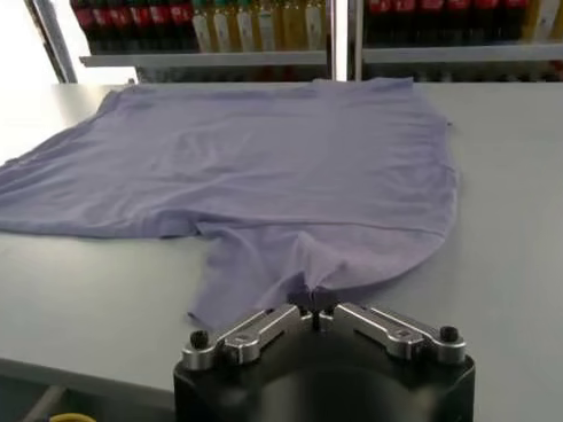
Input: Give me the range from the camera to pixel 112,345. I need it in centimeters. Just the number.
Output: 27.0
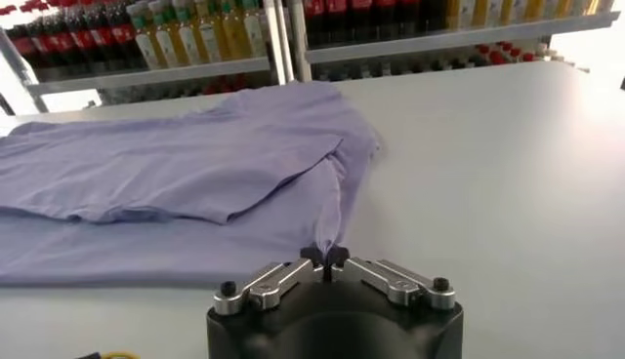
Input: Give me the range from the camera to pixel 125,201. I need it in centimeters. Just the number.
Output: 30.8
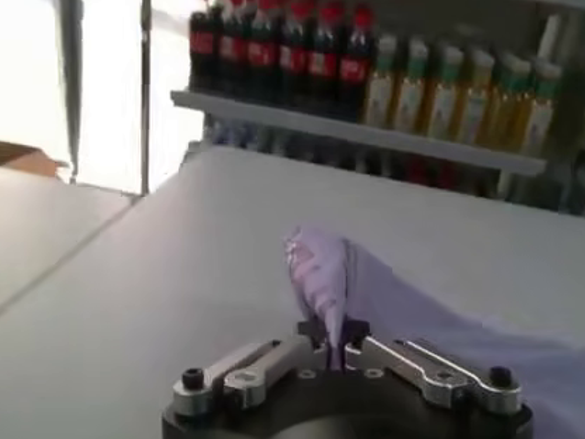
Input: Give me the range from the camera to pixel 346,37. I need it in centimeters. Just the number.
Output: 103.1
